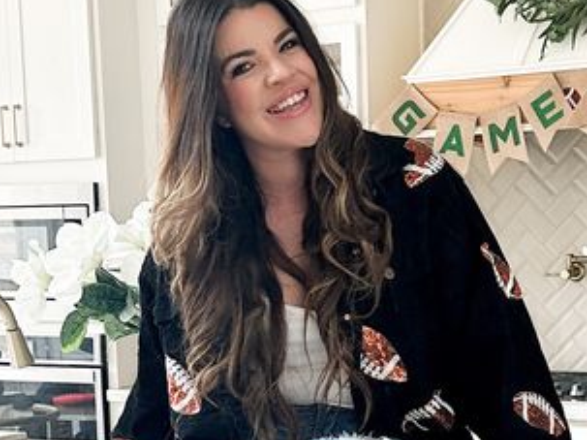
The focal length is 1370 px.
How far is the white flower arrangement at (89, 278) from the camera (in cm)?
232.6
